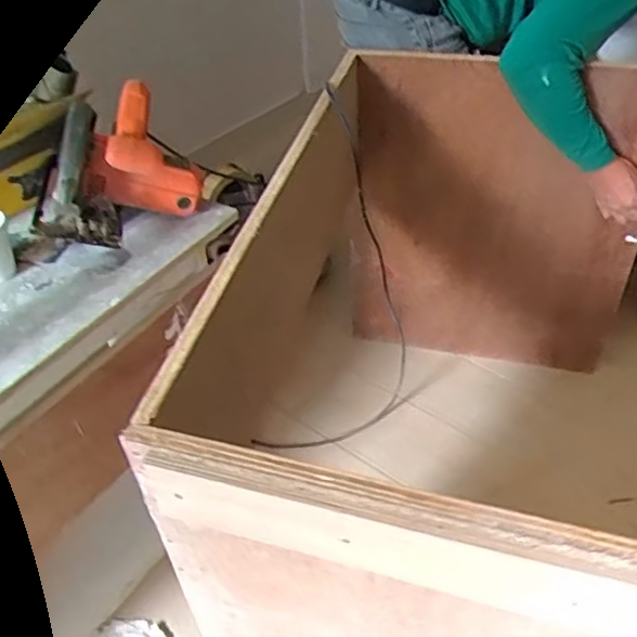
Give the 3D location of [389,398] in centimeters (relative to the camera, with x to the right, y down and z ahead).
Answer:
(16.4, 18.4, 153.7)

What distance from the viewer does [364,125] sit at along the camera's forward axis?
1.25m

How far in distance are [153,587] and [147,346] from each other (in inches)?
20.11

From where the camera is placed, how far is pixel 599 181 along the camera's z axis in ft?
3.85

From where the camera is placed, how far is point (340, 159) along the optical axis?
120.4 cm

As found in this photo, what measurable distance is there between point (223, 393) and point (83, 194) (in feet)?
1.97

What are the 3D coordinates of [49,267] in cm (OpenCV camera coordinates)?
(-41.6, -8.0, 102.7)

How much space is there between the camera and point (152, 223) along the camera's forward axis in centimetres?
109.0

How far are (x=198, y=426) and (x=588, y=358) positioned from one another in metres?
0.91

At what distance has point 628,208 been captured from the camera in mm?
1179

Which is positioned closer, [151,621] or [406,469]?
[151,621]

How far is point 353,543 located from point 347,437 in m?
0.95

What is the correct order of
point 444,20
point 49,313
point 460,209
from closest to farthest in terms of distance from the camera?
point 49,313 → point 444,20 → point 460,209

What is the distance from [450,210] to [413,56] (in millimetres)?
330

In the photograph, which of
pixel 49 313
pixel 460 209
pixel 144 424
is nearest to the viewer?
pixel 144 424

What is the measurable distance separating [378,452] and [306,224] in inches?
21.80

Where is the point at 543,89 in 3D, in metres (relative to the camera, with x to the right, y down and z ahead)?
(0.356, -0.363, 1.053)

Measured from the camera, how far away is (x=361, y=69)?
1192 mm

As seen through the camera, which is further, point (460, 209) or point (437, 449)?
point (437, 449)

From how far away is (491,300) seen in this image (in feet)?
4.92

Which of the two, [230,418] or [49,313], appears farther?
[230,418]

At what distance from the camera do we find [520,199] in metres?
1.34

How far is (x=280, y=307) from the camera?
1.44 meters
